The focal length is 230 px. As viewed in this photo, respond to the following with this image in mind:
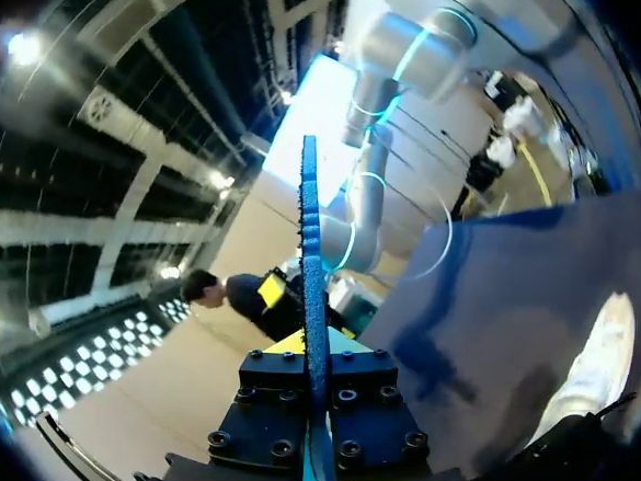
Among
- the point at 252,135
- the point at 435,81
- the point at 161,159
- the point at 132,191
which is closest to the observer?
the point at 435,81

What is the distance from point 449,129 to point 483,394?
258.2 centimetres

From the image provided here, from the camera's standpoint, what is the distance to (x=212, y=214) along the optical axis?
610.5 centimetres

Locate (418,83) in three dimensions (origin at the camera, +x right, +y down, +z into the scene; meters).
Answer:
(0.158, -0.253, 0.287)

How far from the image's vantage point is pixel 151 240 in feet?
14.711

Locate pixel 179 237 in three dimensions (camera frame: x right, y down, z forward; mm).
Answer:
(-3773, -86, 5376)

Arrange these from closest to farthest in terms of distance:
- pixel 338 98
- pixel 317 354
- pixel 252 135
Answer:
pixel 317 354 → pixel 338 98 → pixel 252 135

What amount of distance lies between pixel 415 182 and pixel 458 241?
1.612 m

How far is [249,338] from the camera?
7.983 feet

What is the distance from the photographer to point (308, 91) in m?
1.388

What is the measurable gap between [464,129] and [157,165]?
5109 mm

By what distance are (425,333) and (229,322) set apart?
238.5 cm

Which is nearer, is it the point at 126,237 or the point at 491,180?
the point at 491,180

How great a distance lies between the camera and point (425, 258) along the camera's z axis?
0.863 metres

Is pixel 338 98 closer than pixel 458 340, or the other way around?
pixel 458 340

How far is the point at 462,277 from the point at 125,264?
6030 mm

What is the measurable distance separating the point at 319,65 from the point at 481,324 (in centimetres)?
166.3

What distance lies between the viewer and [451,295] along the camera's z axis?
58.0 centimetres

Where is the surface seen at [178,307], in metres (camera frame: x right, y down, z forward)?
(-4.153, 1.956, 5.650)

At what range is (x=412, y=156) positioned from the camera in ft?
6.931

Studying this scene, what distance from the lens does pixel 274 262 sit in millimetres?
2312

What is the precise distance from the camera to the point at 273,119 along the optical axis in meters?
5.617

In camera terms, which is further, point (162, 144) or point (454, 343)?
point (162, 144)
